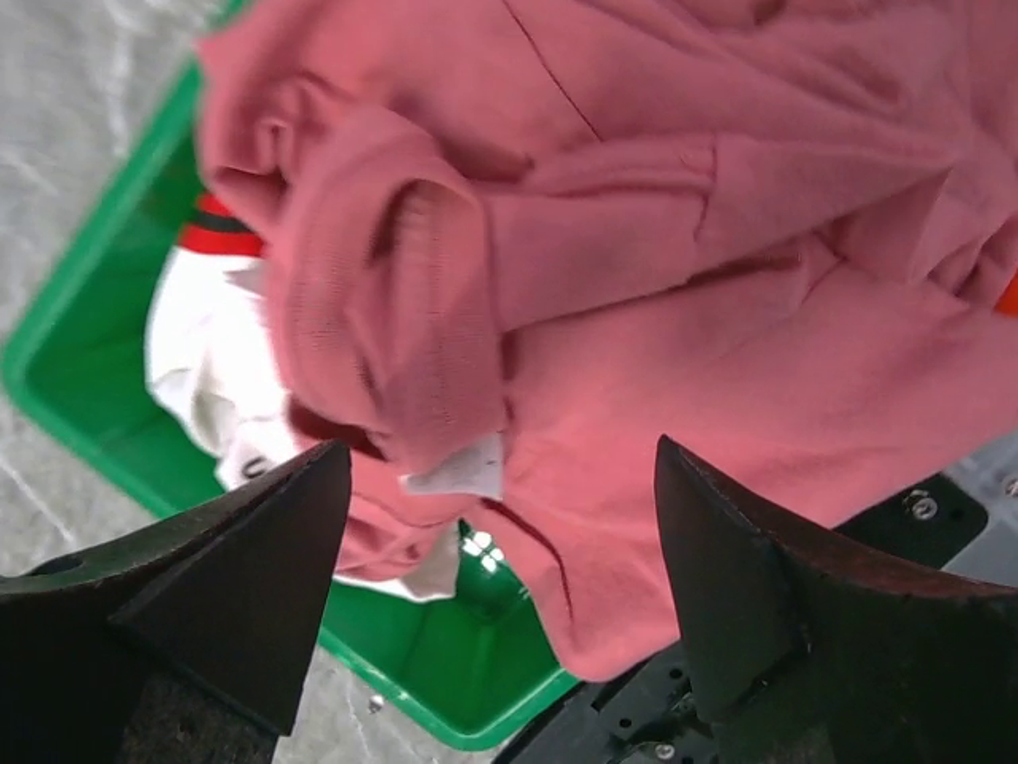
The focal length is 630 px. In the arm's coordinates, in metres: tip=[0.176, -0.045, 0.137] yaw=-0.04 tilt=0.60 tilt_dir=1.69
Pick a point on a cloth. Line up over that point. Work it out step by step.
Cloth: pixel (581, 229)
Going straight down, the gripper lands at: (519, 402)
Error right in the picture: about 0.018 m
Error up in the picture: about 0.051 m
Picture right, in the arm's axes = (cos(yaw), sin(yaw)) = (cos(-0.04), sin(-0.04)) = (0.999, -0.040)
Picture up, in the arm's axes = (-sin(yaw), cos(yaw)) = (0.040, 0.999)
Move = error right * picture right + error up * picture up = 0.018 * (0.999, -0.040) + 0.051 * (0.040, 0.999) = (0.020, 0.050) m
Goal = tip + move = (0.176, -0.045) + (0.020, 0.050) = (0.196, 0.005) m
Distance to move = sqrt(0.020^2 + 0.050^2) = 0.054 m
Lined up already (within 0.02 m)? 0.054 >= 0.02, so no
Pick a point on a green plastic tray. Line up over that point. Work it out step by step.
Green plastic tray: pixel (468, 664)
Going straight down, the gripper lands at: (519, 402)
Error right in the picture: about -0.030 m
Error up in the picture: about -0.146 m
Picture right, in the arm's axes = (cos(yaw), sin(yaw)) = (cos(-0.04), sin(-0.04)) = (0.999, -0.040)
Picture up, in the arm's axes = (-sin(yaw), cos(yaw)) = (0.040, 0.999)
Move = error right * picture right + error up * picture up = -0.030 * (0.999, -0.040) + (-0.146) * (0.040, 0.999) = (-0.036, -0.145) m
Goal = tip + move = (0.176, -0.045) + (-0.036, -0.145) = (0.140, -0.190) m
Distance to move = sqrt((-0.036)^2 + (-0.145)^2) = 0.149 m
Lined up already (within 0.02 m)? 0.149 >= 0.02, so no
